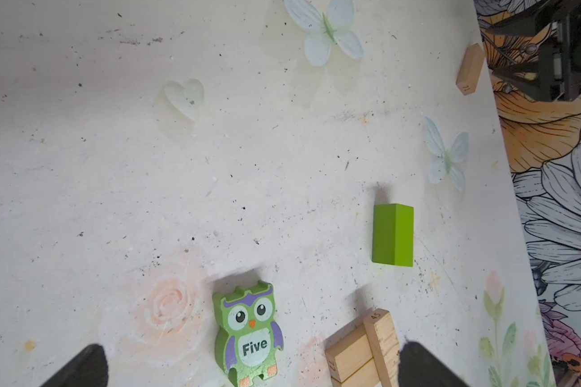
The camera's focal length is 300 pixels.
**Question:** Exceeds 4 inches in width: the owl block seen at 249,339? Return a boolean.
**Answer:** False

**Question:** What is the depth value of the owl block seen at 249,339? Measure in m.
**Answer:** Somewhere near 0.240 meters.

